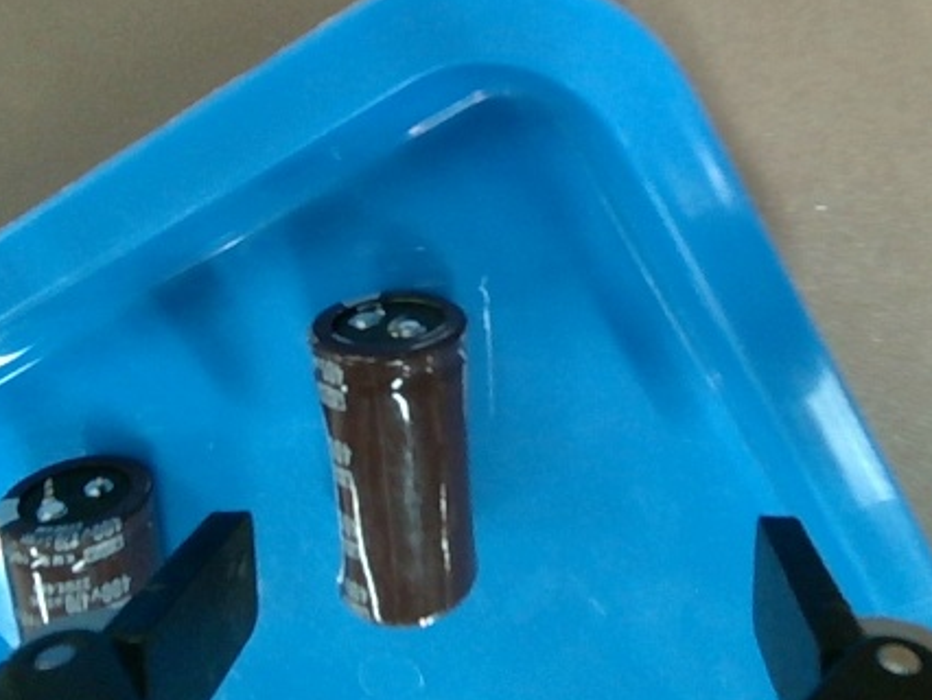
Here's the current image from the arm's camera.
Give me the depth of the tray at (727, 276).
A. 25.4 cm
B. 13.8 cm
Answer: B
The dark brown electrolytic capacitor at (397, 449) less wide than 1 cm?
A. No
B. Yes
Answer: A
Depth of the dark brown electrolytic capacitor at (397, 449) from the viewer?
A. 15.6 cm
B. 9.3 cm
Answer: A
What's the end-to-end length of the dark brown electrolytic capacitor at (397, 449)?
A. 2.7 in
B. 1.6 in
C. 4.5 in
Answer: A
